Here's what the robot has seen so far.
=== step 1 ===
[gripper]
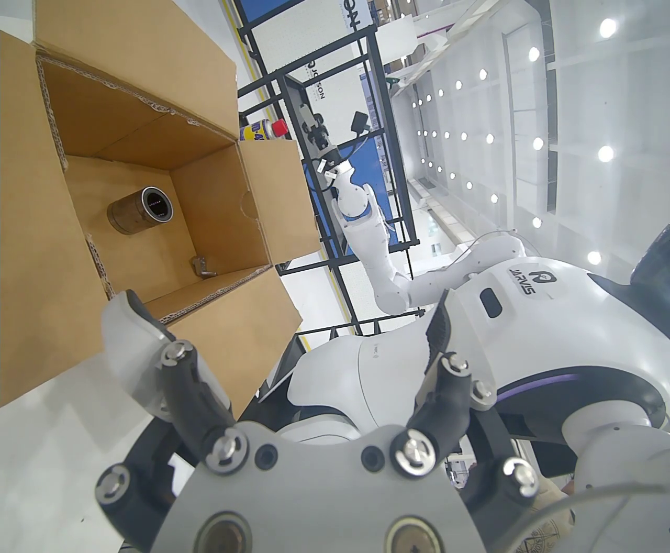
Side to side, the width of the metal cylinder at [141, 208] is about 4.9 cm.
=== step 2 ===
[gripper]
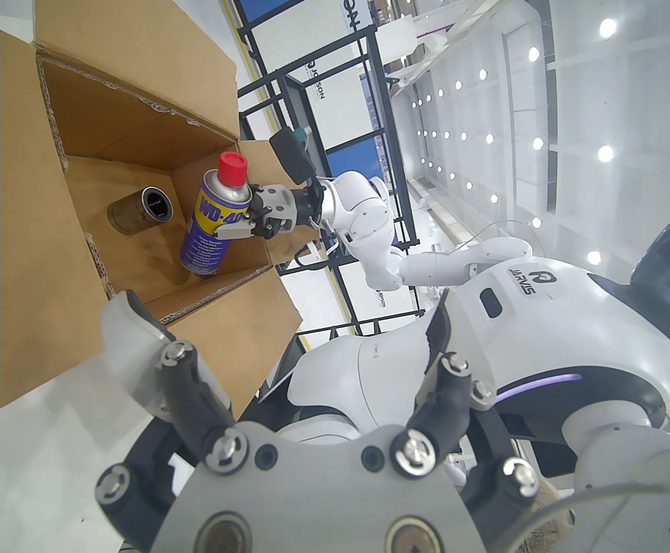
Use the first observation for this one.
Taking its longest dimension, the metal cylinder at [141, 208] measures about 8.6 cm.
